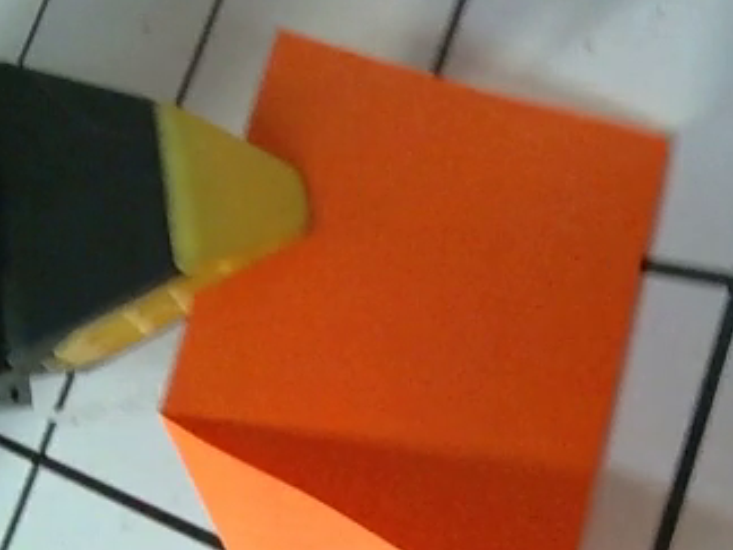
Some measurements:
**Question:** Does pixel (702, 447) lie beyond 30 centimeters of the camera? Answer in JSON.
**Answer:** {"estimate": false}

